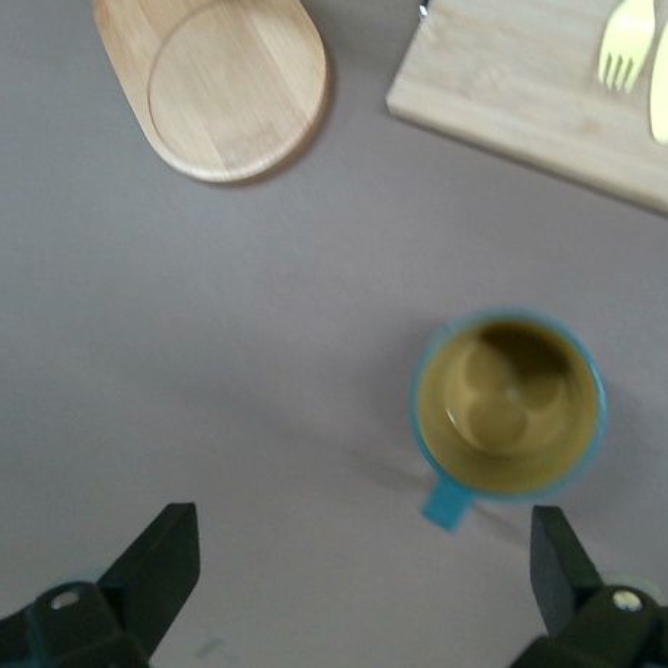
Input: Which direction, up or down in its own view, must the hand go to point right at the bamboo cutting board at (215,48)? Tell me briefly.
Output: Looks like up.
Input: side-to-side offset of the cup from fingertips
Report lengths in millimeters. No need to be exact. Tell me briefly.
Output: That's 64 millimetres right.
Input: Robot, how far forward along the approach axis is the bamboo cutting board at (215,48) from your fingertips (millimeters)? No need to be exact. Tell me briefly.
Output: 237 millimetres ahead.
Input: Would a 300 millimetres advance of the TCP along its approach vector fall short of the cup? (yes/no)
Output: no
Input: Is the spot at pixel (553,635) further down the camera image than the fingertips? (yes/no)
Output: Yes.
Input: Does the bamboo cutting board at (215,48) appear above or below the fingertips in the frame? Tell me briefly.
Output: The bamboo cutting board at (215,48) appears above the fingertips in the frame.
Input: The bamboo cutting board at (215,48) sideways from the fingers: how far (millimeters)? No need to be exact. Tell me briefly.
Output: Something like 115 millimetres left.
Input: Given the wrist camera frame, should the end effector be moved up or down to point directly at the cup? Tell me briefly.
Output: In the picture, up.
